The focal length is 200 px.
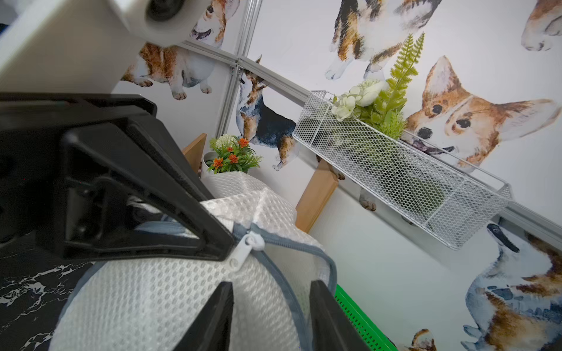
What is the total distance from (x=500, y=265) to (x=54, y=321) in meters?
0.83

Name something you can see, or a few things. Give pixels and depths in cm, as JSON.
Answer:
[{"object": "white zipper slider", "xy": [247, 246], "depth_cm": 10.5}]

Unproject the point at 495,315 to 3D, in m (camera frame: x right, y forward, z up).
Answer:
(0.451, 0.433, -0.275)

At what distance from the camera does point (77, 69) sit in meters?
0.09

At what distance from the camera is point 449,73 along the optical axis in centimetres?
42.7

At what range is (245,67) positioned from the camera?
2.303 feet

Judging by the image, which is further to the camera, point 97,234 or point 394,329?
point 394,329

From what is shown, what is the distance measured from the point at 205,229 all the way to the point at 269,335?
0.06 meters

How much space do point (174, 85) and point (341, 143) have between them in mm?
543

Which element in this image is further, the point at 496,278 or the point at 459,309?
the point at 459,309

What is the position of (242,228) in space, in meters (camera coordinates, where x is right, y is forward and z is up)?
(-0.022, 0.108, -0.027)

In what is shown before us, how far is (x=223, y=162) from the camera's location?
0.50 m

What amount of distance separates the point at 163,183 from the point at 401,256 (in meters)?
0.60

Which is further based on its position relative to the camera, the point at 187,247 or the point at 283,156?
the point at 283,156

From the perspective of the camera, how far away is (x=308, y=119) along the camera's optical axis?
0.47m

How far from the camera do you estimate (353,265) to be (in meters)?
0.60

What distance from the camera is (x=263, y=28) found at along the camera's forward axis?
0.67 meters

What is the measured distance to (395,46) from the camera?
0.47 metres
